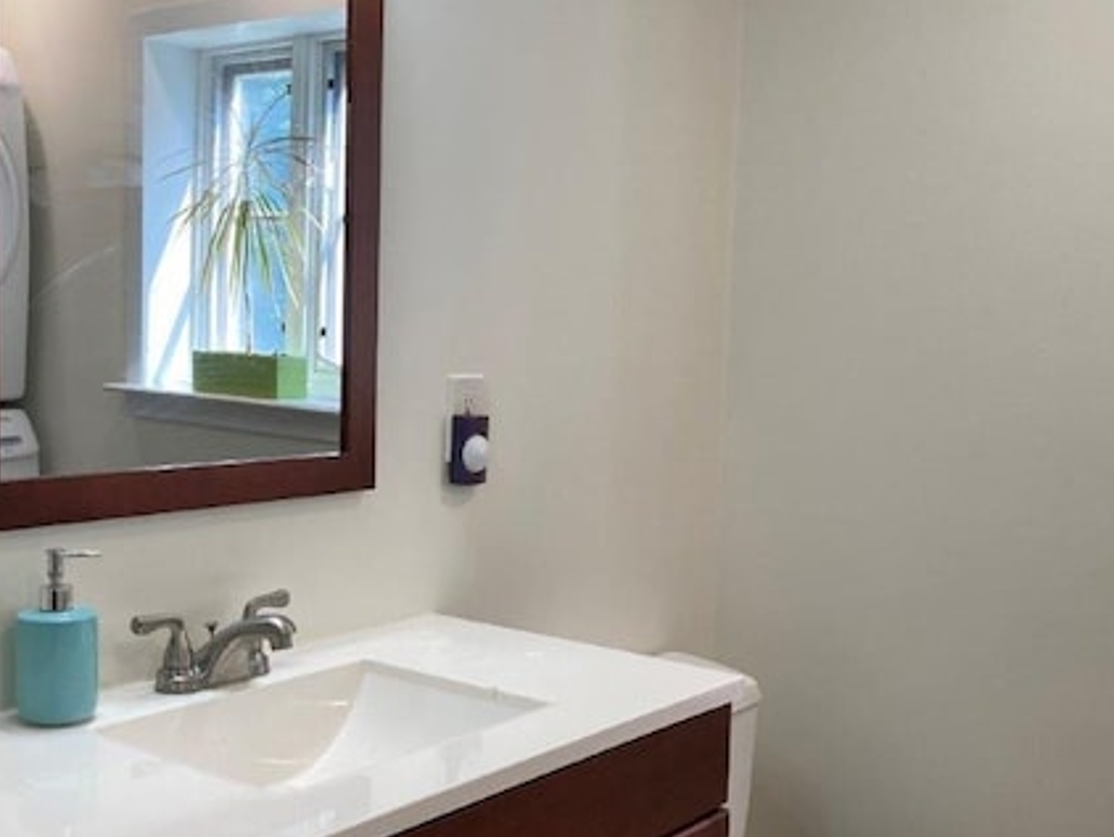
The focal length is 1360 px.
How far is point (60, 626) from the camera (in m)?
1.334
